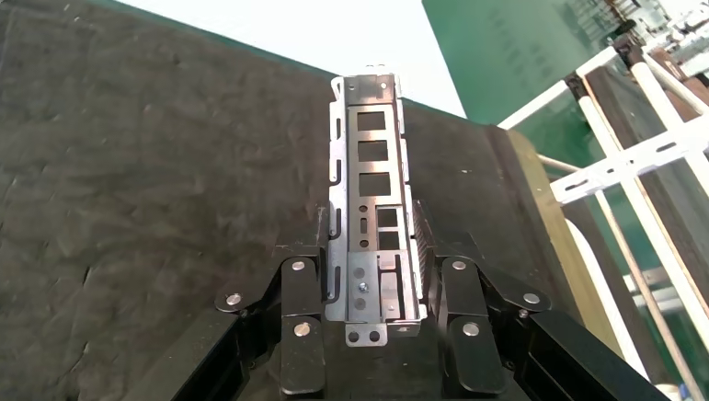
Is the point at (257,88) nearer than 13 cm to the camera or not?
no

